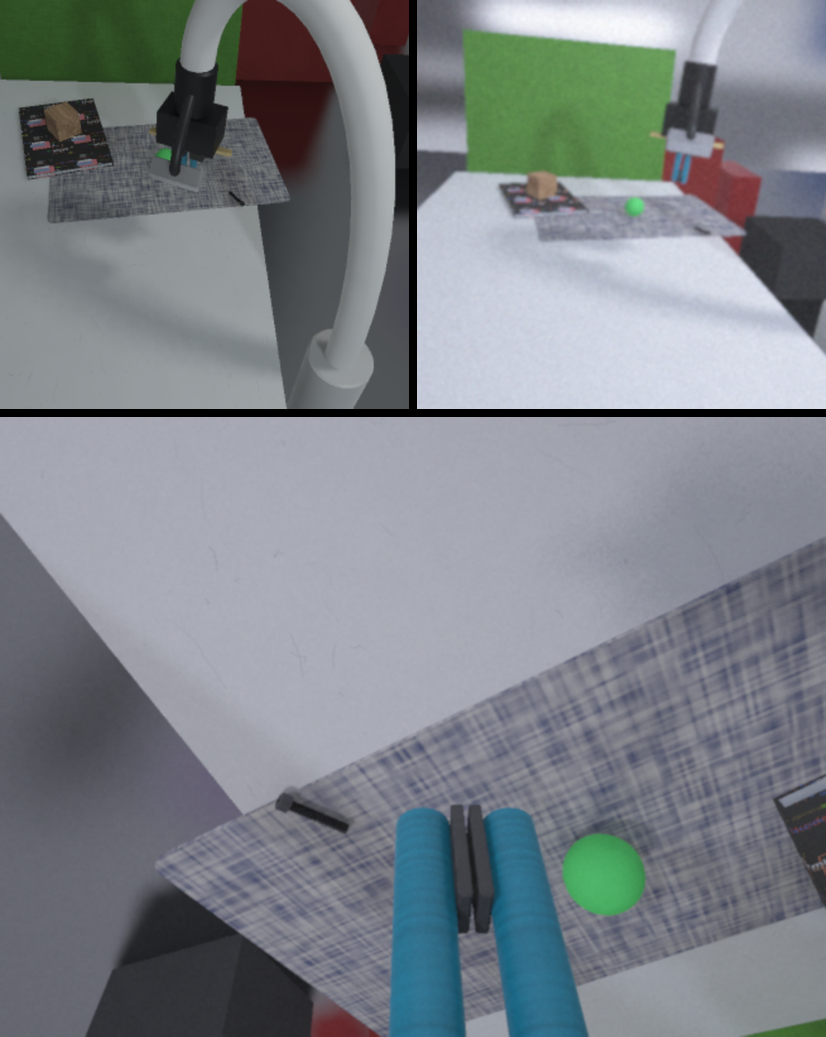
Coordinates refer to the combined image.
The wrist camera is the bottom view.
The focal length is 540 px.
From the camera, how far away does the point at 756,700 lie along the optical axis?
258 millimetres

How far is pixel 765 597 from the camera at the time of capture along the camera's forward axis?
0.741 ft

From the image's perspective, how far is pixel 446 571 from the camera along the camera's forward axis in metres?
0.214

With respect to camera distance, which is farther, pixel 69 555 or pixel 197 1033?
pixel 197 1033

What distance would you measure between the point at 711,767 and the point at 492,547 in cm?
17.2

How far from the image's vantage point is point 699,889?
1.131 ft

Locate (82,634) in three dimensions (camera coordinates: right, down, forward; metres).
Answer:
(-0.688, -0.192, 1.124)

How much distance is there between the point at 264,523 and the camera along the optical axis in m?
0.199

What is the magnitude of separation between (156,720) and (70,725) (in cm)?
19.9

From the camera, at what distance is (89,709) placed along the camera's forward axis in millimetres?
1233

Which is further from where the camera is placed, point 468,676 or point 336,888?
point 336,888

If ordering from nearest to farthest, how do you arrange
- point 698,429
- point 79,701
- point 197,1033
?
point 698,429, point 79,701, point 197,1033

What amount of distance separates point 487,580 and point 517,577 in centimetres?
1.2

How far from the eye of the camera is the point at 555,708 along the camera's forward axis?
9.98 inches

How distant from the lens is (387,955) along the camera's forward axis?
0.369 m

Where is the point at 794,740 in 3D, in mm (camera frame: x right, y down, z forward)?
(194, 7, 274)

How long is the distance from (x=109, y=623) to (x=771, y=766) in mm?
325
